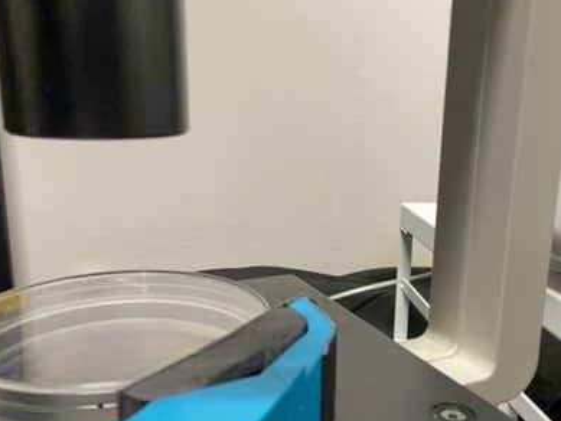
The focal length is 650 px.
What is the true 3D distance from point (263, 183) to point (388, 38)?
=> 26.8 cm
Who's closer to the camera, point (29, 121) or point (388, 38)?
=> point (29, 121)
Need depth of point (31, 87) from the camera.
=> 15.3 cm
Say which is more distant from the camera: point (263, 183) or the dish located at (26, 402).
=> point (263, 183)
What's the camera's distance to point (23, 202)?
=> 89.4 cm
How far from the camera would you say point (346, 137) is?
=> 93.6 cm
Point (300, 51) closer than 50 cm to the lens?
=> no
